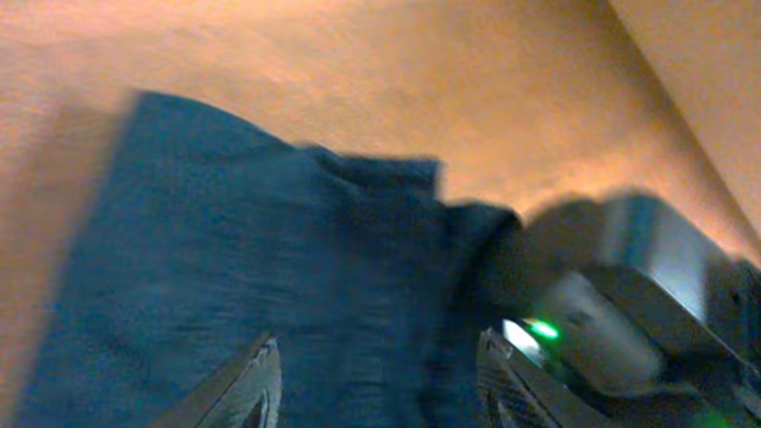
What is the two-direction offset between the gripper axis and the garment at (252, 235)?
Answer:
9.5 centimetres left / 6.7 centimetres down.
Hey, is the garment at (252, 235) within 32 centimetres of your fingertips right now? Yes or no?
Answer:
Yes.
